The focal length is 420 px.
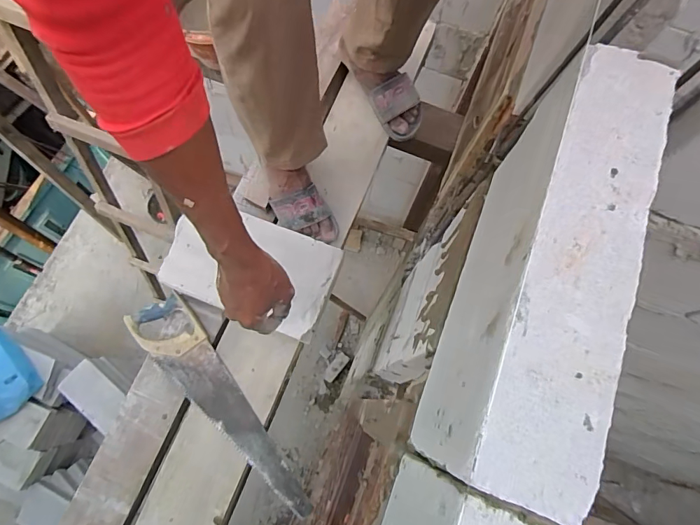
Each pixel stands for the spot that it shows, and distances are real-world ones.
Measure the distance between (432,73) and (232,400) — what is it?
1.38 metres

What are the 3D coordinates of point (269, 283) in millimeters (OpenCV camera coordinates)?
(-98, 25, 502)

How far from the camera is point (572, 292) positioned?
0.926 ft

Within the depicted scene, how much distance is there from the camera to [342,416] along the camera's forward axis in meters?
2.40

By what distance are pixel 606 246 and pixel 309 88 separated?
0.54 metres

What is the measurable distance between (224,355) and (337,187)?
1.477 feet

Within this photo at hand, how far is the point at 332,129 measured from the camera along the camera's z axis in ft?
3.30

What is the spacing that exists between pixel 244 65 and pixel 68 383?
226.8 centimetres

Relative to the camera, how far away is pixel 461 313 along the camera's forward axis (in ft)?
1.39

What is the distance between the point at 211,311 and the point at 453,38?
3.922ft

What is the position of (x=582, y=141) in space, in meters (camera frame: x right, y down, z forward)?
(0.172, -0.090, 0.317)

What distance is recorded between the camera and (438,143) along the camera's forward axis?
46.69 inches

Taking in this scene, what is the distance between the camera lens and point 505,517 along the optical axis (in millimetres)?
243

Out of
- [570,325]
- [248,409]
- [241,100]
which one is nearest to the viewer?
[570,325]

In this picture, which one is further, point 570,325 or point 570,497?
point 570,325

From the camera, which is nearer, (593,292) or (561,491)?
(561,491)

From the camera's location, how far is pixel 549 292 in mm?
281

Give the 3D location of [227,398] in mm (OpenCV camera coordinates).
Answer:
(-246, 272, 832)

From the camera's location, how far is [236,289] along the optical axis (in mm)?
500

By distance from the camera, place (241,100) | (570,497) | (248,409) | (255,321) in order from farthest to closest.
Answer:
(248,409), (241,100), (255,321), (570,497)

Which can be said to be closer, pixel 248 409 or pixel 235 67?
pixel 235 67

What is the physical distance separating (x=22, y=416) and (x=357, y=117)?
231.3 cm

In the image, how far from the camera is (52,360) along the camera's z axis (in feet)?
7.33
